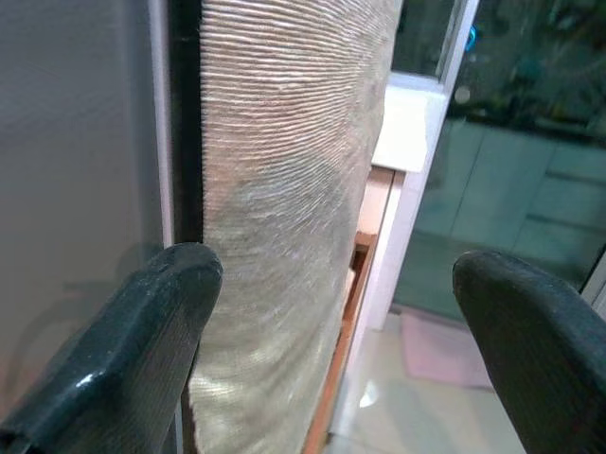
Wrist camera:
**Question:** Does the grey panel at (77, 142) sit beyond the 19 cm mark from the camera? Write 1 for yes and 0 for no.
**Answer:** 0

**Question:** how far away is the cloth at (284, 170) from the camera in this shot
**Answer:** 13.2 cm

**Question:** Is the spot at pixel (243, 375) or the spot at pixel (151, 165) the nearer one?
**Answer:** the spot at pixel (151, 165)

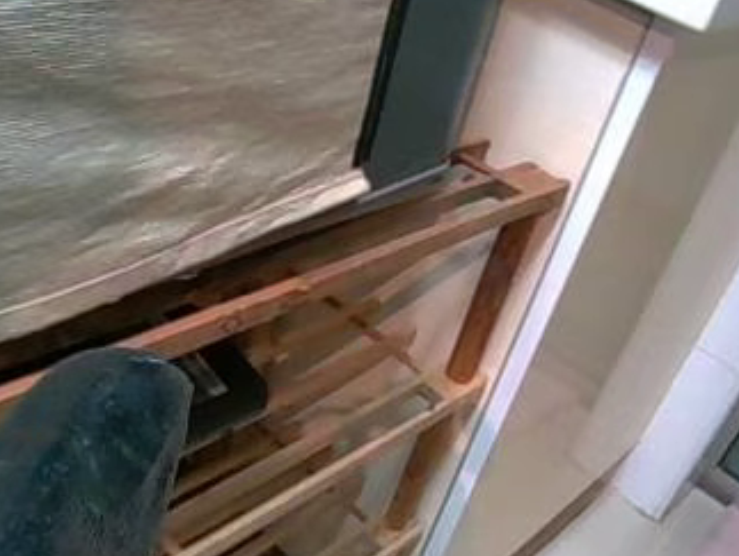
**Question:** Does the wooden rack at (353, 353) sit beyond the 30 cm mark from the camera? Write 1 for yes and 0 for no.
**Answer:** 1

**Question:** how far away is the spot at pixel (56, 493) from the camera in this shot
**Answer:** 7.0 cm

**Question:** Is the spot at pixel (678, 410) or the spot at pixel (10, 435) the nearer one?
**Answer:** the spot at pixel (10, 435)

